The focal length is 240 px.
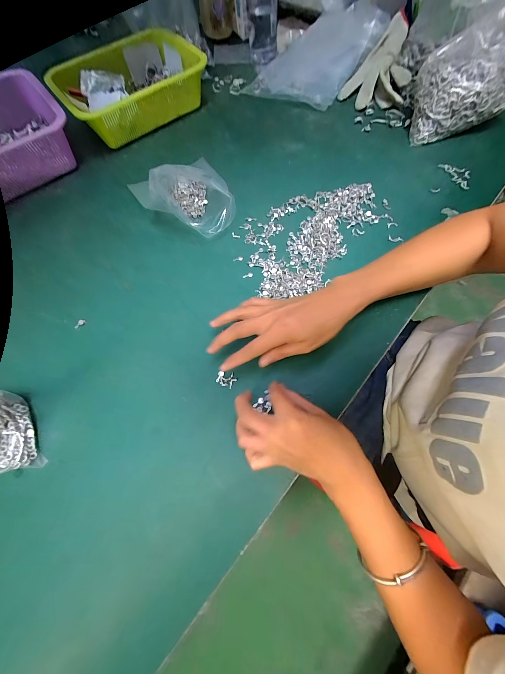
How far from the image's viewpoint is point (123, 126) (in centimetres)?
45.7

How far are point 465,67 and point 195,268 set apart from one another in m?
0.525

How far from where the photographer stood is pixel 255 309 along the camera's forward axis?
281 millimetres

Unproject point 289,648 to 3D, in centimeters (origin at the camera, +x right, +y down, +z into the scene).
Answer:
(11.3, 94.7, 74.1)

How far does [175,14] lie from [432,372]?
894mm

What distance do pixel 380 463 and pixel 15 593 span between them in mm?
442

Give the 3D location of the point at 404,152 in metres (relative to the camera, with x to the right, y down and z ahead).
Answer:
(0.276, -0.334, 0.443)

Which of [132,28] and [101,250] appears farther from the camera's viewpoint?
[132,28]

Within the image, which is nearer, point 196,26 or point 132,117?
point 132,117

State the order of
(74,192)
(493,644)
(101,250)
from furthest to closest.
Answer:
(74,192) > (101,250) > (493,644)

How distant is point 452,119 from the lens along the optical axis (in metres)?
0.410

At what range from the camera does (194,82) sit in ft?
1.530

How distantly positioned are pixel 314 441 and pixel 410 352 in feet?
0.853

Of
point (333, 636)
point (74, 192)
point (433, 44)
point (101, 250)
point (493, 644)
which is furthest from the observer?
point (333, 636)

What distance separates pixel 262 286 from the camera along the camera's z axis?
35.0 centimetres

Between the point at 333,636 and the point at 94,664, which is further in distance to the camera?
the point at 333,636

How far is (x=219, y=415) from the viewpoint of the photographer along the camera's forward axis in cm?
29.4

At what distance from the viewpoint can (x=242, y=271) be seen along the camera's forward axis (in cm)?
36.6

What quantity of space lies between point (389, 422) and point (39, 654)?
44.2cm

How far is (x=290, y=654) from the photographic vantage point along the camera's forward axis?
73.6cm

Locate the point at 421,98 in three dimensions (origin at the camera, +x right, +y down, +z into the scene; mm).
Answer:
(291, -410, 420)

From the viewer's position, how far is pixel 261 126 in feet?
1.627

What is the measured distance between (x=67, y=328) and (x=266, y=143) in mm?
477
